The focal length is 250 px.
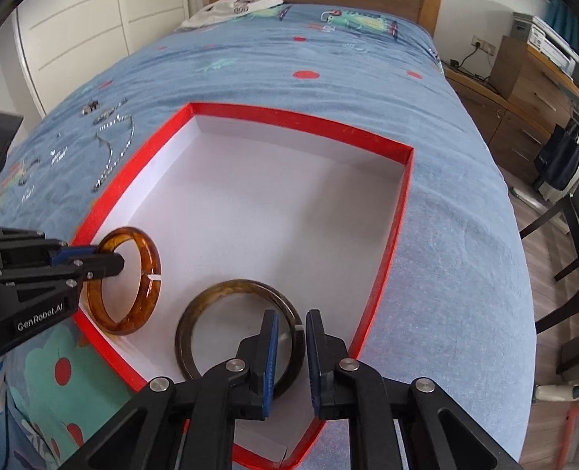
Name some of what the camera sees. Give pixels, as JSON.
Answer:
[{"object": "amber bangle", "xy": [145, 293]}, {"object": "dark olive bangle", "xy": [219, 293]}]

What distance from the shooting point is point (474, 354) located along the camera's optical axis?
114 millimetres

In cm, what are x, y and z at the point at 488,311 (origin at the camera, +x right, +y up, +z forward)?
(14.6, -5.2, 13.2)

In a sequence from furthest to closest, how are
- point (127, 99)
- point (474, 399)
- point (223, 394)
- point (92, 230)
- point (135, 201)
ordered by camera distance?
point (127, 99)
point (135, 201)
point (92, 230)
point (474, 399)
point (223, 394)

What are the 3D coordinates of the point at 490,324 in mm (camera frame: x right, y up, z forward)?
(145, -61, 126)

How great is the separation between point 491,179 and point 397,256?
0.215 metres

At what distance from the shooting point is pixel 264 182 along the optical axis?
0.187 m

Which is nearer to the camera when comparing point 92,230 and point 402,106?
point 92,230

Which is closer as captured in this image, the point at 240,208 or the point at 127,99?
the point at 240,208

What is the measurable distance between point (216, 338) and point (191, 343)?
1.6cm

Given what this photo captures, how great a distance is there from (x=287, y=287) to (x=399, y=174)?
118 mm

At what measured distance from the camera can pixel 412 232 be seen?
165 mm

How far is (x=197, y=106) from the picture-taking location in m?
0.203

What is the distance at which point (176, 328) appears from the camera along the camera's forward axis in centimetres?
13.0

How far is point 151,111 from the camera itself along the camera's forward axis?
11.25 inches

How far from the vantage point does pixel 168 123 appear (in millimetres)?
188

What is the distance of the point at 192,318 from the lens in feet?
0.426

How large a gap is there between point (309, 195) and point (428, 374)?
0.144 metres
